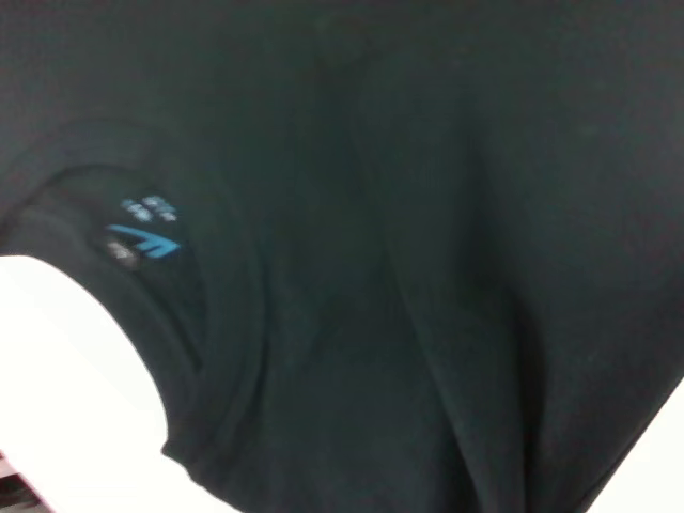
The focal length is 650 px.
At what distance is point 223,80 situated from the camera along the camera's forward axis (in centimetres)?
30.4

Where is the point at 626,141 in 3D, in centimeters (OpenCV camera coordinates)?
(9.8, -4.1, 23.0)

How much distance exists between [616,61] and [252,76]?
0.154 meters

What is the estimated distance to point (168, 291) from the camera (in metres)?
0.310

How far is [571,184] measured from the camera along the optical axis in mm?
238

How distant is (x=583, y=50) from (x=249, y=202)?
0.151 meters

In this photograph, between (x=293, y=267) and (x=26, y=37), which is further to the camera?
(x=26, y=37)

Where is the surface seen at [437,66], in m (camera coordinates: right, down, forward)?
(0.036, -0.076, 0.259)

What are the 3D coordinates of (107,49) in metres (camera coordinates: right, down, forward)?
(-0.123, -0.107, 0.335)

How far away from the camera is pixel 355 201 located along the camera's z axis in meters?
0.275

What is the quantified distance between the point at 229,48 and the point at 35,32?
0.131 metres

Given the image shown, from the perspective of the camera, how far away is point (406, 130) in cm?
26.6

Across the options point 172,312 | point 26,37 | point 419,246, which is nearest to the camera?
point 419,246

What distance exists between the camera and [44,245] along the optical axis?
34.2 centimetres

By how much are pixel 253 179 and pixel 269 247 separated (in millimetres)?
33

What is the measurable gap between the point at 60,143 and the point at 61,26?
6.5 cm

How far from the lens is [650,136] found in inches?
8.92

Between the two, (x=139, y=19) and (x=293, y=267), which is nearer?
(x=293, y=267)

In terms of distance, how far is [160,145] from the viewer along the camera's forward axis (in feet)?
1.038

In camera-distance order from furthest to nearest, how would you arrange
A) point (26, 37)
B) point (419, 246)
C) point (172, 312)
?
point (26, 37) → point (172, 312) → point (419, 246)

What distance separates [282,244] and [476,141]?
9.4cm

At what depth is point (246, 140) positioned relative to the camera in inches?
11.70

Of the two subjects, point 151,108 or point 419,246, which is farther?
point 151,108
